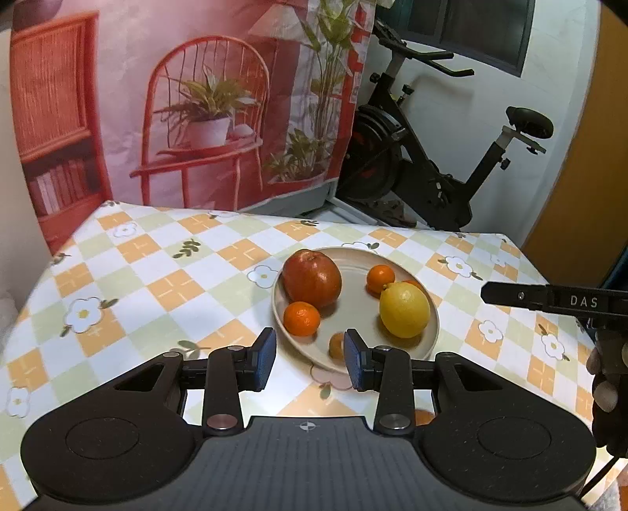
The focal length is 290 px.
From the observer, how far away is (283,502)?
37mm

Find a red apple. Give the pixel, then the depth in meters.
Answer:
(312, 277), 0.309 meters

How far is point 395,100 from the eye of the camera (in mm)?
1134

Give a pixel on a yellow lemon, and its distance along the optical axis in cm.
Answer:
(404, 309), 29.3 cm

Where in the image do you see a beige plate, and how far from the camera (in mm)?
[353,299], 357 mm

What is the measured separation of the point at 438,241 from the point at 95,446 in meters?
0.56

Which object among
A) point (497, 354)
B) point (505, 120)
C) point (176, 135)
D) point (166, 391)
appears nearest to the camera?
point (166, 391)

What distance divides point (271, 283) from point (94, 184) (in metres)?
0.56

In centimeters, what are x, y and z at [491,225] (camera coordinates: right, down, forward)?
(95.8, -20.9, 131.2)

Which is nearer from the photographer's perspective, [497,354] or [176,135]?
[497,354]

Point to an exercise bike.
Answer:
(424, 165)

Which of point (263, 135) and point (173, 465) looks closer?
point (173, 465)

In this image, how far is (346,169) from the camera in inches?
56.43

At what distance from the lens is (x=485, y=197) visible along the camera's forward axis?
1.28 metres

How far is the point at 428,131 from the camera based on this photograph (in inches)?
52.20

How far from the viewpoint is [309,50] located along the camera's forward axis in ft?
2.67

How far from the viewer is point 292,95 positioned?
89.4 centimetres

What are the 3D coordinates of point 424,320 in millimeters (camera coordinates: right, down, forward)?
(124, 59, 294)

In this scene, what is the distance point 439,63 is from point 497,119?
39.8cm

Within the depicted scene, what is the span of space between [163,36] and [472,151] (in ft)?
4.49

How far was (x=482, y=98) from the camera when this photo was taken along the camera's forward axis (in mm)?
1053

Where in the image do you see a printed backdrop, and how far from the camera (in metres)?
[220,118], 0.751 metres
